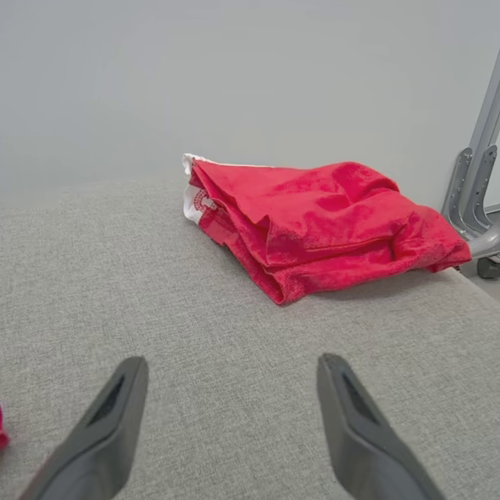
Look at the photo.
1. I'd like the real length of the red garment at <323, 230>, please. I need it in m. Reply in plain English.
Measured end to end, the red garment at <323, 230> is approximately 0.192 metres.
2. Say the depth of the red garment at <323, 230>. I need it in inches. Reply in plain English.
The distance from the camera to the red garment at <323, 230> is 10.6 inches.
